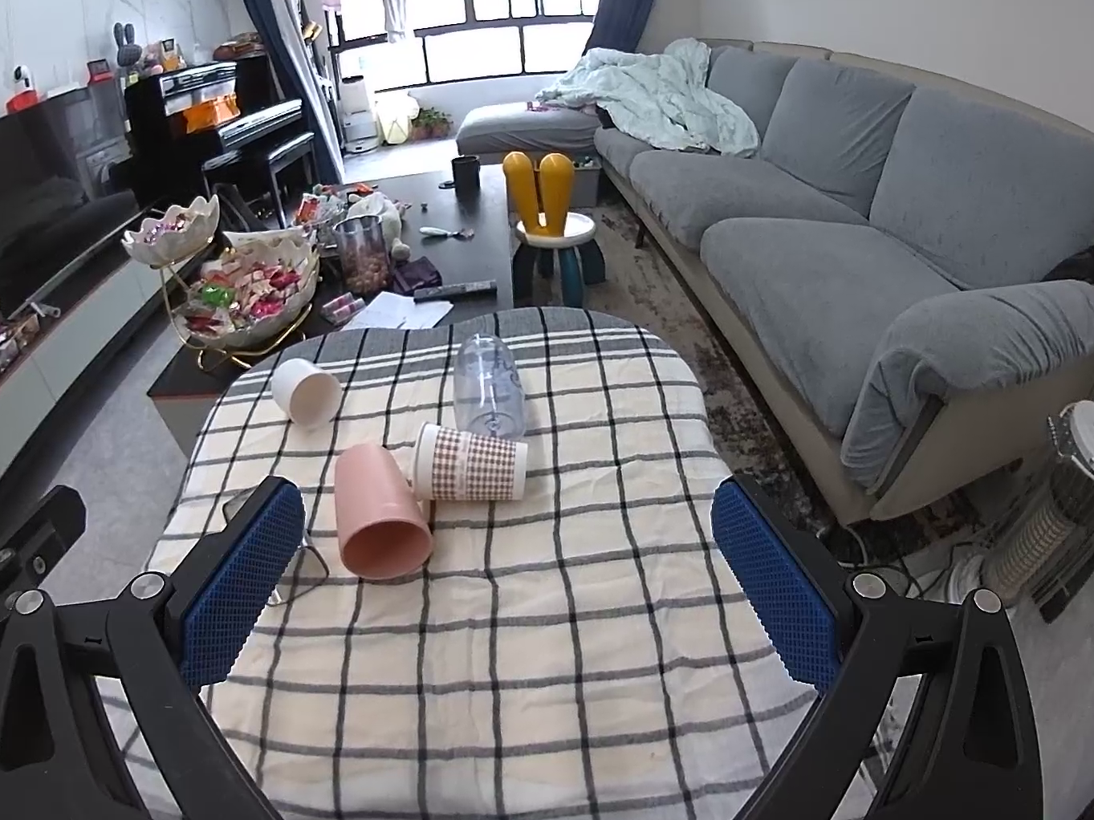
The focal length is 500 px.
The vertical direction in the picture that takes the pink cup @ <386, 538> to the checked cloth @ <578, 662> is down.
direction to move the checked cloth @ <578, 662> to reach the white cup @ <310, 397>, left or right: left
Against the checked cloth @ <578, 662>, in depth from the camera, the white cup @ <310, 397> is farther.
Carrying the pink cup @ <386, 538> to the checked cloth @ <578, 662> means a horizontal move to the right in the frame.
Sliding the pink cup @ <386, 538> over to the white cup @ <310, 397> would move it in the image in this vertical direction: up.
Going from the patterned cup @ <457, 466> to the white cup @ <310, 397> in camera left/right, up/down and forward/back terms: 17.1 cm left, 4.2 cm up and 10.5 cm forward.
